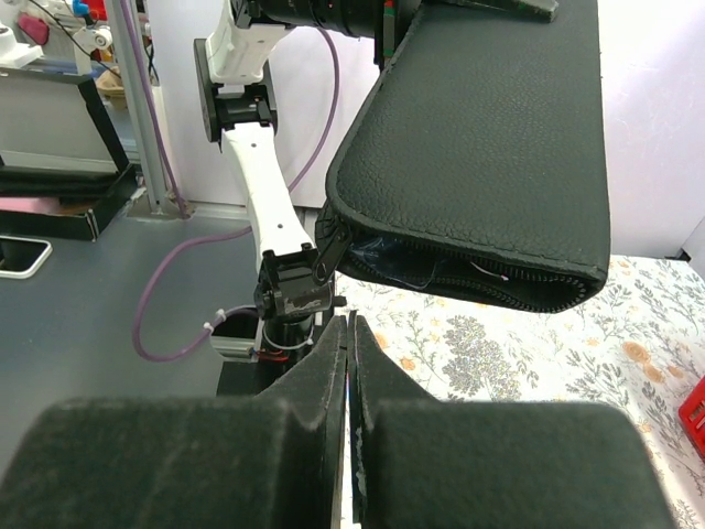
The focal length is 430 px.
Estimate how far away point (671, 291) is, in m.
0.774
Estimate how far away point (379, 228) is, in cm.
12.7
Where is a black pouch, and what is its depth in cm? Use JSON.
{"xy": [466, 184], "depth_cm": 13.5}
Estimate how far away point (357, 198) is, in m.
0.134
